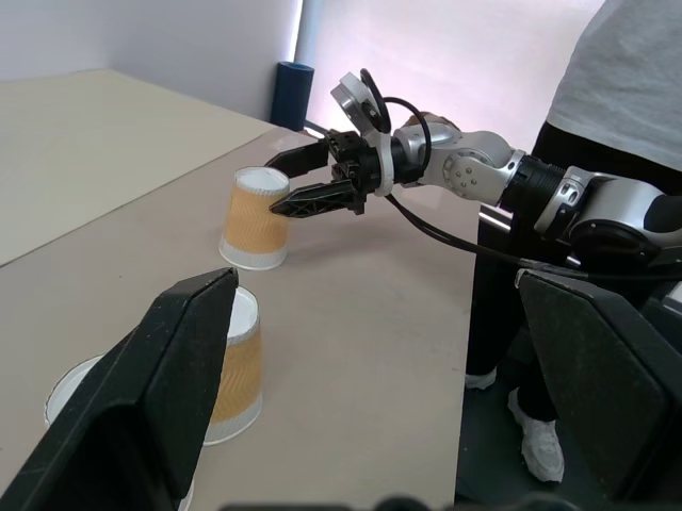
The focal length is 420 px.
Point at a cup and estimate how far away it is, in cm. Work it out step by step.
Location: (254, 233)
Opposite edges: (251, 269), (256, 167)
Size in pixels = sqrt((256 - 251)^2 + (269 - 167)^2) = 102 px
Real size ≈ 10.1 cm
Distance from the camera = focal length * real size / size in pixels = 420 * 10.1 / 102 = 41.6 cm
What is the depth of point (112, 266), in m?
0.381
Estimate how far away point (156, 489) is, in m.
0.067
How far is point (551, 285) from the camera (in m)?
0.088
